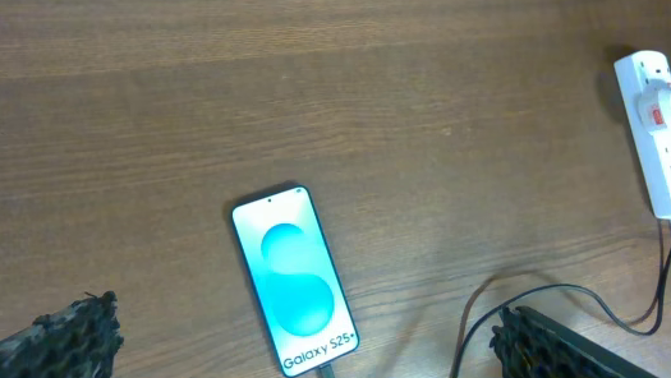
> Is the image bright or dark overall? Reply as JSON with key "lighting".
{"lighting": "bright"}
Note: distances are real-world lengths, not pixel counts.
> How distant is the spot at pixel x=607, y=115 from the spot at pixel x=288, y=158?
41.1 centimeters.
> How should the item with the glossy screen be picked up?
Gently, by its edges
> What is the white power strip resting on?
A brown wood-grain surface
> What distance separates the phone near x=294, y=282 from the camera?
37.1 centimeters.
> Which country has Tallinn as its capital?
Estonia
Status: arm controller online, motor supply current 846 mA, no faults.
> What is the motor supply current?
846 mA
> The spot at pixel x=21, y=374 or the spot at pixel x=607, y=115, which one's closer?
The spot at pixel x=21, y=374.
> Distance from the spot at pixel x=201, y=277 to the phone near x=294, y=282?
8.1 centimeters.
